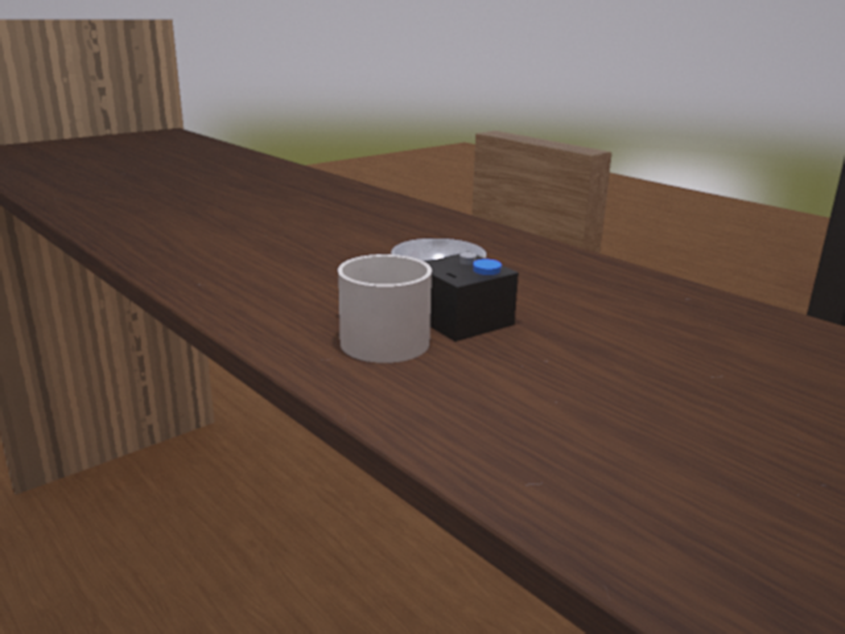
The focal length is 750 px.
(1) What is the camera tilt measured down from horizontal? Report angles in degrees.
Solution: about 23°
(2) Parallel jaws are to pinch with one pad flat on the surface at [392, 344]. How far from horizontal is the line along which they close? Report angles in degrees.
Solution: about 0°
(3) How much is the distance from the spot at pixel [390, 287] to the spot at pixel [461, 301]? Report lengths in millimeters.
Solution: about 95 mm
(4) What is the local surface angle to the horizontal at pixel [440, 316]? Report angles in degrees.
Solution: about 90°
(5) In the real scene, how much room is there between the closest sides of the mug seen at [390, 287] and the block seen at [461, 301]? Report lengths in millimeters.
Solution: about 16 mm
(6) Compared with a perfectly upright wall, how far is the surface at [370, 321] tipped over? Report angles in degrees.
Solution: about 0°
